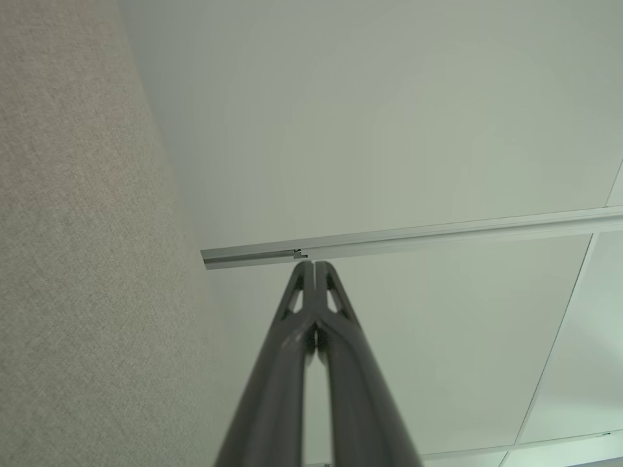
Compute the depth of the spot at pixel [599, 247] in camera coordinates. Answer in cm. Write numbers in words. Seventy-three centimetres.
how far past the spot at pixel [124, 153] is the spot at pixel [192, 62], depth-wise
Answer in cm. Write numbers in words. Twenty-eight centimetres.
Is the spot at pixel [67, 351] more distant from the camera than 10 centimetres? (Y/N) Y.
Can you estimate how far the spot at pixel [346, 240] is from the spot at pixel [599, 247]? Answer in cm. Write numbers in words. Sixty centimetres.
